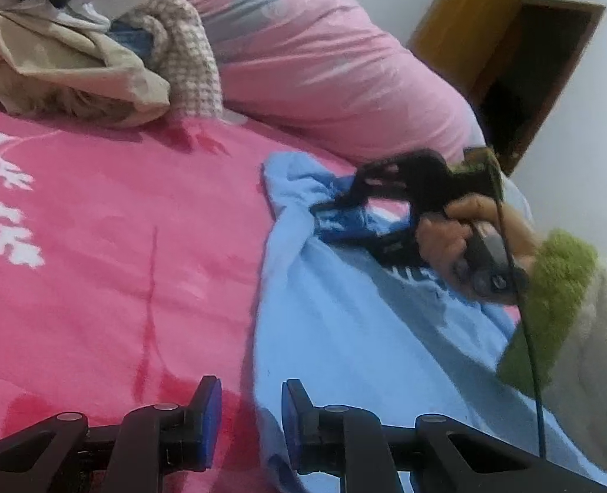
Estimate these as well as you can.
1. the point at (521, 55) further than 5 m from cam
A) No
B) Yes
A) No
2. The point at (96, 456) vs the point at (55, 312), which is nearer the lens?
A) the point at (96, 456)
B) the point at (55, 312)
A) the point at (96, 456)
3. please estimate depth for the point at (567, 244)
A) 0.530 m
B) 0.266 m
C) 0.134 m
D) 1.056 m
B) 0.266 m
